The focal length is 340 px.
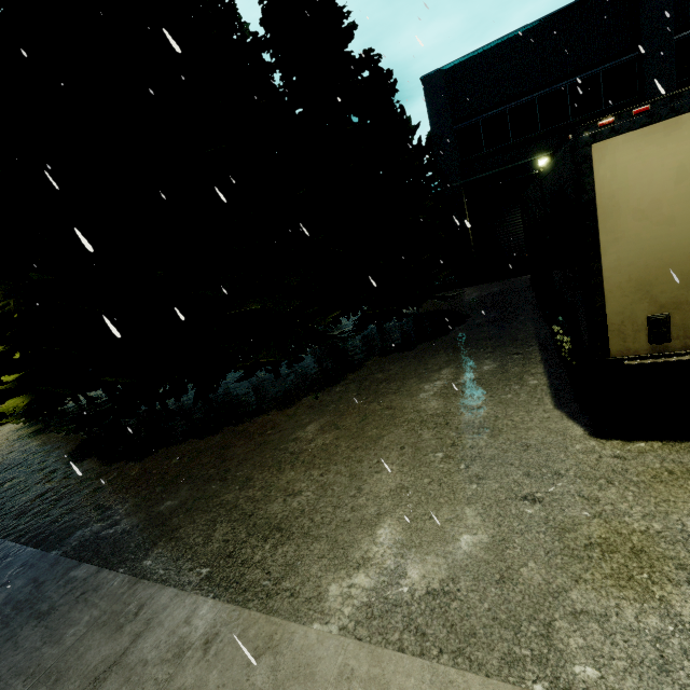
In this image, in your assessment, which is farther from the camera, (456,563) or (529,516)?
(529,516)

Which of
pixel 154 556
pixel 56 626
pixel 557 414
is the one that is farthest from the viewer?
pixel 557 414

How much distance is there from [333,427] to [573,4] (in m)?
18.8

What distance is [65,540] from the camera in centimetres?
539

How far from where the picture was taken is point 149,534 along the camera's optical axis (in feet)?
16.3

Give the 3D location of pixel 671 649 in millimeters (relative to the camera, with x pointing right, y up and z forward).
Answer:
(2158, -2016, 2283)

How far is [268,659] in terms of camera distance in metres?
2.74

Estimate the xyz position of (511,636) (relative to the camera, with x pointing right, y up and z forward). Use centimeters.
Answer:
(125, -219, 259)

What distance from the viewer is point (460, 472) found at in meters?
4.48

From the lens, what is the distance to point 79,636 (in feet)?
11.2

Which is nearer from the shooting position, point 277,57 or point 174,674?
point 174,674

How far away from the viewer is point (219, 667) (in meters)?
2.78

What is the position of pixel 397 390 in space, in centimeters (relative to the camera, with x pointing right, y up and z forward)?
(115, -101, 759)

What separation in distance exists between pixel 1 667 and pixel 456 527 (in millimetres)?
4643

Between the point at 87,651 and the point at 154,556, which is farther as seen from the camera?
the point at 154,556

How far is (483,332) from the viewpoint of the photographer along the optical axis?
9.98m

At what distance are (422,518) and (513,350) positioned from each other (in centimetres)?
543

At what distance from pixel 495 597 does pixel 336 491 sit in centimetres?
235

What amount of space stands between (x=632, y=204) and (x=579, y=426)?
288cm

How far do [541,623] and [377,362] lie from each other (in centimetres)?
745

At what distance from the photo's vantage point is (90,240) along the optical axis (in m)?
10.6

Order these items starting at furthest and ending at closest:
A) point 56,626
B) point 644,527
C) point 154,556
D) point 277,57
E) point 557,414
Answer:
point 277,57 → point 557,414 → point 154,556 → point 56,626 → point 644,527

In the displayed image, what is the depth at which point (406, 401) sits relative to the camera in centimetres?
694
